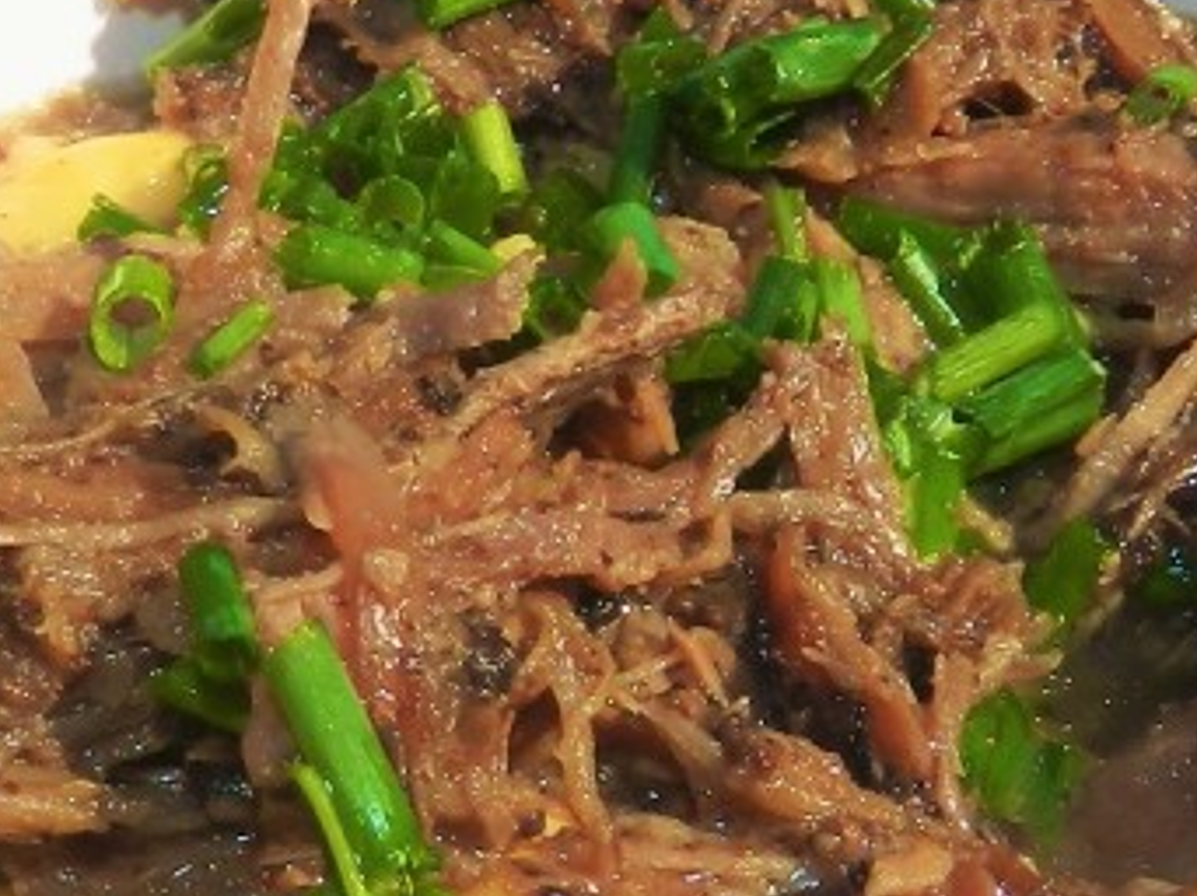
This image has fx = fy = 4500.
### Please report the distance between the lens and the point at <610, 33>.
24.6 cm

### The shredded beef or the point at <22, 187>: which one is farther away from the camera?
the point at <22, 187>

### Estimate the distance that separates the chopped green onion near <344, 754> and the shredded beef near <722, 523>.
2.4 cm

### How far apart are the point at <22, 187> and the point at <610, 33> in real space, point to point?
3.3 cm

### Give the 3D distance separating the point at <243, 596> and the point at <684, 351>.
2.9 cm

### Let me know the depth of the chopped green onion near <344, 754>.
18.9 cm

